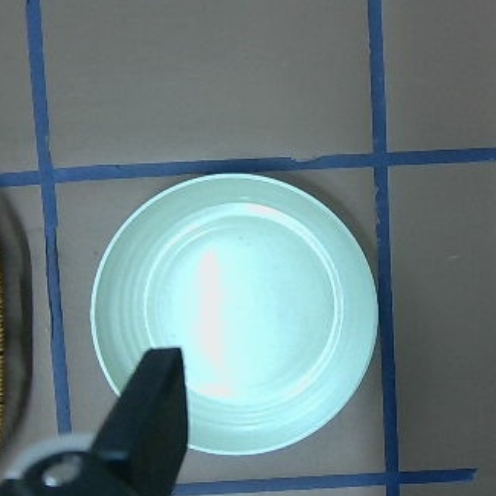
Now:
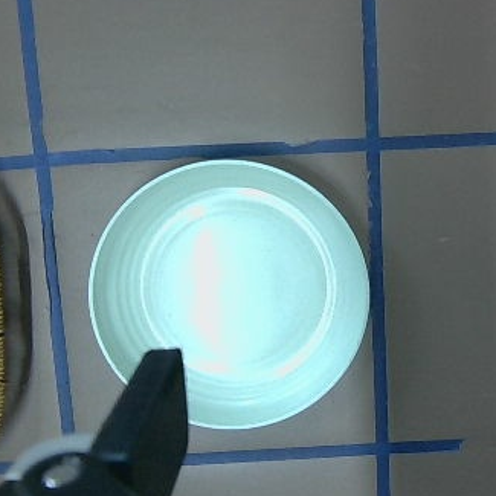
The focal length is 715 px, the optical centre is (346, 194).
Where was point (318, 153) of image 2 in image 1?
[325, 168]
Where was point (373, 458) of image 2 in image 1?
[382, 489]
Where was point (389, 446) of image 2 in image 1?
[400, 475]
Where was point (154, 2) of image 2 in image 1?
[163, 18]
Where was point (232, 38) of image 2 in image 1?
[240, 54]
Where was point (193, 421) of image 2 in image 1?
[195, 445]
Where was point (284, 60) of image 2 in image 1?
[291, 75]
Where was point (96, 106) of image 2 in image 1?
[103, 122]
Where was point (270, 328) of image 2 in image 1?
[276, 349]
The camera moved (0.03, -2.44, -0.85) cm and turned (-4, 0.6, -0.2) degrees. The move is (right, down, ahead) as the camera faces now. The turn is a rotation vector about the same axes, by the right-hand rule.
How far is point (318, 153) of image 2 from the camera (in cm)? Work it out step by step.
In image 1: (325, 168)
Lens distortion: small
Corrected for the turn = (325, 168) rotated by (4, -0.6, 0.2) degrees = (318, 118)
Parallax in y = 118 - 153 = -35 px
Pixels from centre = 118 - 194 = -76 px
Depth = (focal length * move down - pixels from centre * move ahead) / parallax = (715 * (-2.44) - (-76) * (-0.85)) / (-35) = (-1744.6 - 64.6) / (-35) = -1809.2 / (-35) = 51.7 cm
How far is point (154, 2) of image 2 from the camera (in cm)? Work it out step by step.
In image 1: (163, 18)
Lens distortion: small
Corrected for the turn = (163, 18) rotated by (4, -0.6, 0.2) degrees = (152, -37)
Parallax in y = -37 - 2 = -39 px
Pixels from centre = -37 - 194 = -231 px
Depth = (focal length * move down - pixels from centre * move ahead) / parallax = (715 * (-2.44) - (-231) * (-0.85)) / (-39) = (-1744.6 - 196.35) / (-39) = -1940.95 / (-39) = 49.8 cm
